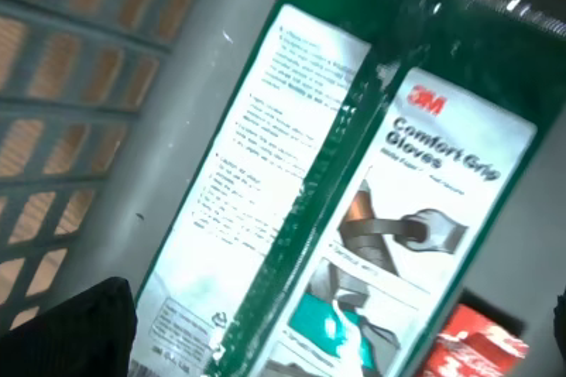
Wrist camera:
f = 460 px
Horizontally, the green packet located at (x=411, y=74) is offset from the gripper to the right.
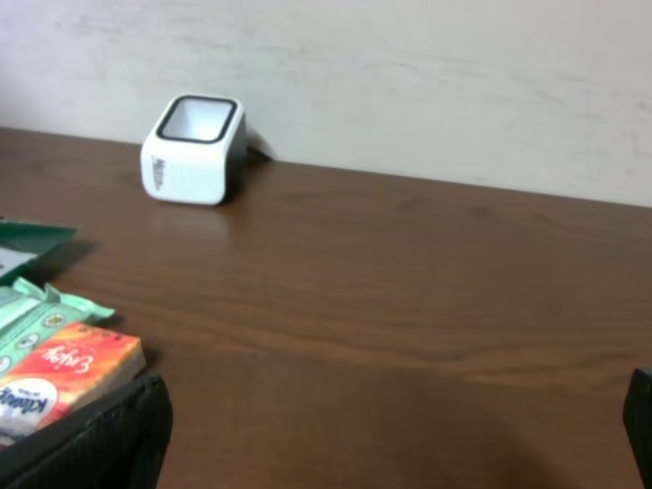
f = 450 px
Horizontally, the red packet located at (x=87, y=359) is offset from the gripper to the left.
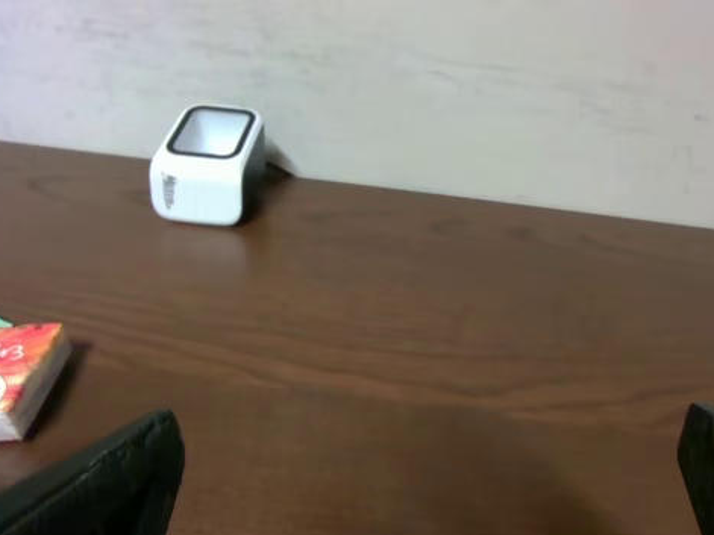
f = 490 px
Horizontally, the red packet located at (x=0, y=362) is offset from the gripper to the left.
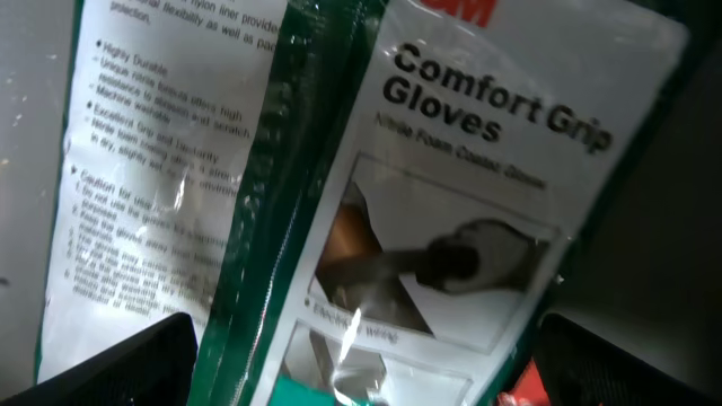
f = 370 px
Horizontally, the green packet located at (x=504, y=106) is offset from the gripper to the right.
